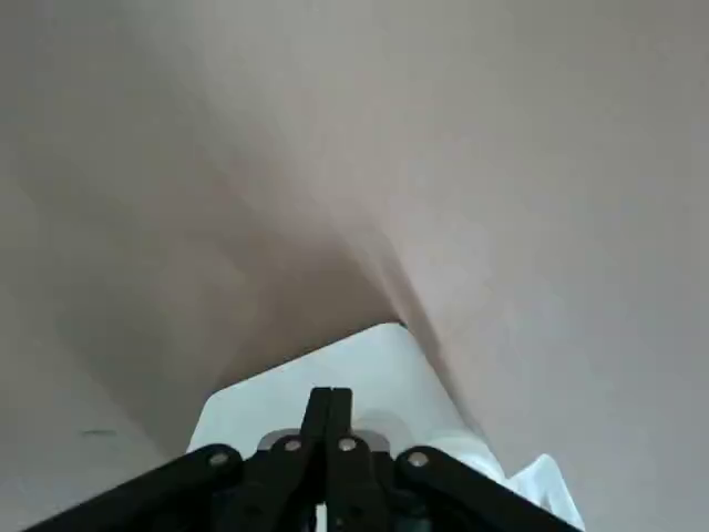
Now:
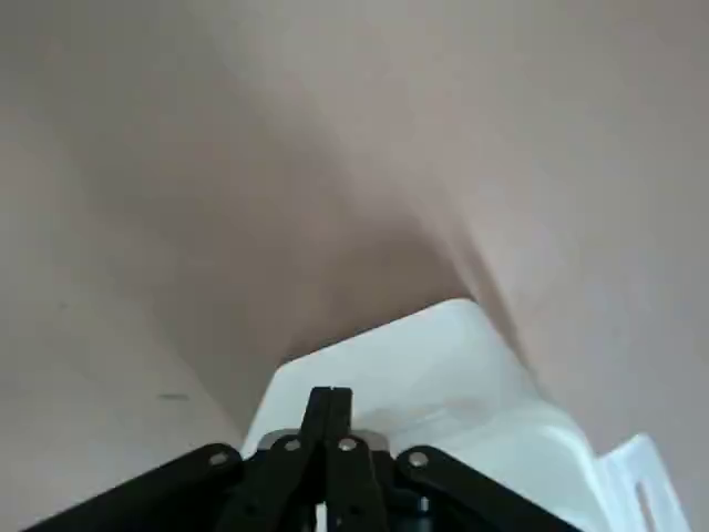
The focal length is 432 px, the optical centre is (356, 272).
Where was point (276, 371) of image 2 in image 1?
[207, 401]
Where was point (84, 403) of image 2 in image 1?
out of view
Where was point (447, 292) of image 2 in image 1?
[376, 316]
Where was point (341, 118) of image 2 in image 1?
[267, 148]
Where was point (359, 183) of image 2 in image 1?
[287, 212]
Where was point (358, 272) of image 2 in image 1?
[288, 299]
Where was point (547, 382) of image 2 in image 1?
[473, 397]
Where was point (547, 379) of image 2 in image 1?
[473, 394]
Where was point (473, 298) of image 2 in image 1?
[402, 323]
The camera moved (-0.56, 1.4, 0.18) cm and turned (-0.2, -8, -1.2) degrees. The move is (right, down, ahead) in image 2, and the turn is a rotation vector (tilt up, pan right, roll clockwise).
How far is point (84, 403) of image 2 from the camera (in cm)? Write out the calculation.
Same point in image 1: out of view, so can't triangulate
Depth ~ 27.8 cm
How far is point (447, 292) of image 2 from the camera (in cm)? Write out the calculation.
Same point in image 1: (376, 316)
Lens distortion: small
Without the rotation = (376, 316) rotated by (0.2, 8, 1.2) degrees = (436, 316)
Parallax in y = 316 - 292 = 24 px
Pixels from centre = 316 - 272 = 44 px
Depth = (focal length * move down - pixels from centre * move ahead) / parallax = (432 * 1.4 - 44 * 0.18) / 24 = (604.8 - 7.92) / 24 = 596.88 / 24 = 24.9 cm
